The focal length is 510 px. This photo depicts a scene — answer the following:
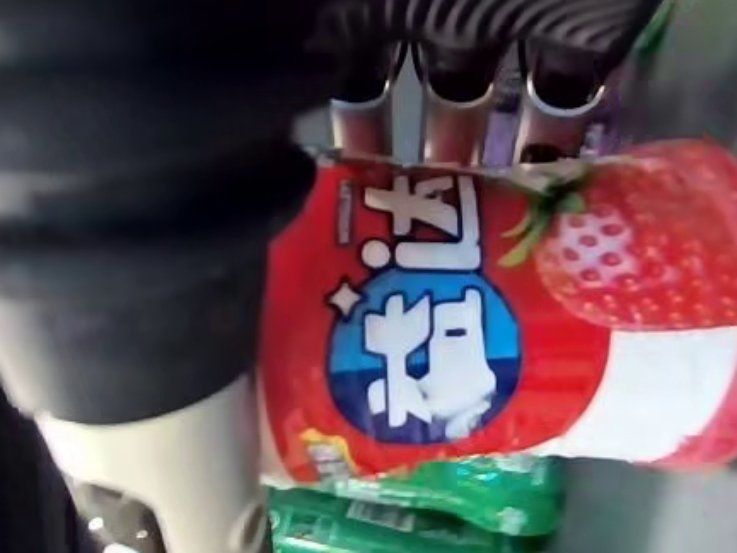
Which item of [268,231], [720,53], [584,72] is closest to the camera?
[268,231]

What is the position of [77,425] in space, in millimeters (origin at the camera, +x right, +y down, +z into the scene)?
(-38, 19, 66)

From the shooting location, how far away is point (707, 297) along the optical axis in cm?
8.8

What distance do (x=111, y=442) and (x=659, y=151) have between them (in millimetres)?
105

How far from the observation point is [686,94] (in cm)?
20.3

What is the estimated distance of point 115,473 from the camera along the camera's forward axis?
70 millimetres

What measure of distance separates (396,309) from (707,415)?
5.7 centimetres

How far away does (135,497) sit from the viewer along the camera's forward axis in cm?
7.3

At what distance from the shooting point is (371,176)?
94 millimetres

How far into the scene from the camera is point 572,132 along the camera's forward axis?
0.13 m

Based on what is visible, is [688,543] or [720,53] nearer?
[688,543]

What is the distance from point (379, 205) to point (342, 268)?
1.4 centimetres

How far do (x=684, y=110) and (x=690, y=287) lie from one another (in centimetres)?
15.0

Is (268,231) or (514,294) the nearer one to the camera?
(268,231)

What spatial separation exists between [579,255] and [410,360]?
0.114 ft

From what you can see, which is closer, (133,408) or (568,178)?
(133,408)

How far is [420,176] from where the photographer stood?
95 millimetres

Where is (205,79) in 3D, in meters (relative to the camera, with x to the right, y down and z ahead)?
(-0.015, -0.018, 0.048)

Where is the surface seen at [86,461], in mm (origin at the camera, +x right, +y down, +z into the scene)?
(-39, 25, 69)

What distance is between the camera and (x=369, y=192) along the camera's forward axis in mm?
94

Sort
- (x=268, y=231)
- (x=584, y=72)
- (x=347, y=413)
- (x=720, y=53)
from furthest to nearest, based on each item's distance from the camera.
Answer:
1. (x=720, y=53)
2. (x=584, y=72)
3. (x=347, y=413)
4. (x=268, y=231)

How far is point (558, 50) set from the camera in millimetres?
102

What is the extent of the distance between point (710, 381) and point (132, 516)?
95 mm
